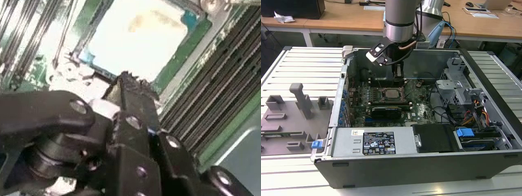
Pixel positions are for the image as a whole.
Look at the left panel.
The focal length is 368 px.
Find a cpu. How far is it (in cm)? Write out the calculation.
Location: (134, 38)
Endpoints: (104, 16), (171, 57)
Size in the image = sqrt((171 - 104)^2 + (57 - 16)^2) = 79 px
Physical size: about 4.3 cm
Distance = focal length * physical size / size in the image = 368 * 4.3 / 79 = 20.0 cm
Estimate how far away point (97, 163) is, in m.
0.115
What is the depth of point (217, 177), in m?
0.117
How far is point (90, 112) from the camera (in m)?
0.116
